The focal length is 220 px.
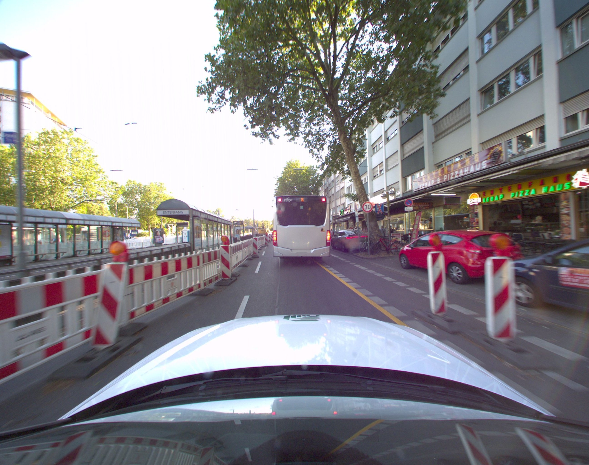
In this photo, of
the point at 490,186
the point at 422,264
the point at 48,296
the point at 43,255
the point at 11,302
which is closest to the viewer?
the point at 11,302

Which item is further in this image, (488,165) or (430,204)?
(430,204)

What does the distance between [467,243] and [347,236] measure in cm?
924

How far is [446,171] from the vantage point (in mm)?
11452

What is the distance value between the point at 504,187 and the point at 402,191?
28.3ft

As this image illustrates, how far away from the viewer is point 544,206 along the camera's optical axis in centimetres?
1170

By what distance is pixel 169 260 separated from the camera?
4426mm

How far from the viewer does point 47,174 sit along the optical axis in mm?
30760

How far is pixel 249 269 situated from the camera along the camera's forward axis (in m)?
9.06

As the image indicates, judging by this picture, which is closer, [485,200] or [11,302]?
[11,302]

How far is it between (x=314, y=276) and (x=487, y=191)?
10500 millimetres

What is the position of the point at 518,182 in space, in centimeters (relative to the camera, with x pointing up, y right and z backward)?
(214, 979, -980)

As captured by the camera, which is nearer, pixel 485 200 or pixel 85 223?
pixel 485 200

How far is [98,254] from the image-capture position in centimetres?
1788

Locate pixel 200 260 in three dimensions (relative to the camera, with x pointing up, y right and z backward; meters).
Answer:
(-0.73, -2.46, -5.50)

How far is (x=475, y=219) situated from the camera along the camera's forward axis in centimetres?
1209

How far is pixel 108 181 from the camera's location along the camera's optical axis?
39018mm

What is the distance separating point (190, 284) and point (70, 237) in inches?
3006

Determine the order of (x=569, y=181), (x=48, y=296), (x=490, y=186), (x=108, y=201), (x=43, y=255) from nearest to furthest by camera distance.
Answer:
1. (x=48, y=296)
2. (x=569, y=181)
3. (x=490, y=186)
4. (x=43, y=255)
5. (x=108, y=201)

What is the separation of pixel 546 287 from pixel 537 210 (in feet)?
46.8

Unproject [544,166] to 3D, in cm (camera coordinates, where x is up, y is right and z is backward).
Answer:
(234, 906, -812)

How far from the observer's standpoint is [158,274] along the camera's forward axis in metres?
4.18

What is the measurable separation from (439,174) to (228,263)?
11.8 metres
